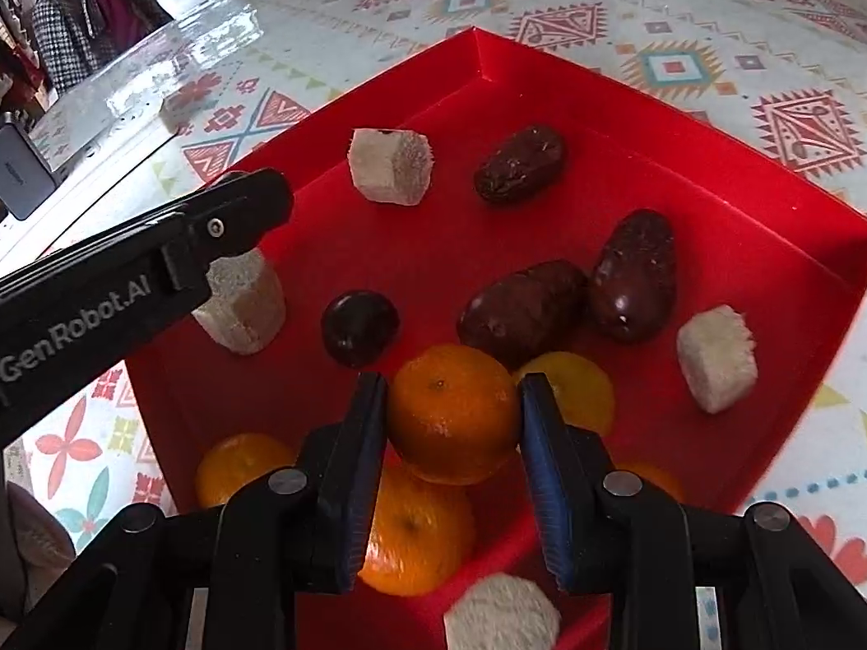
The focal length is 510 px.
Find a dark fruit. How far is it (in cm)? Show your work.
Position in the image: (361, 323)
Opposite edges: (332, 357), (382, 295)
Apparent size = √((382 − 332)² + (357 − 295)²) = 80 px
Real size ≈ 2.7 cm
Distance = focal length × real size / apparent size = 510 × 2.7 / 80 = 17.2 cm
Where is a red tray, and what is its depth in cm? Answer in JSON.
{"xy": [767, 245], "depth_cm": 17.7}
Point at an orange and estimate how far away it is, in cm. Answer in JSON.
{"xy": [452, 405], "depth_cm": 10.5}
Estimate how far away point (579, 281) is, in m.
0.16
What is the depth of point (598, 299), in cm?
15.4
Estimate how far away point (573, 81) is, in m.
0.23
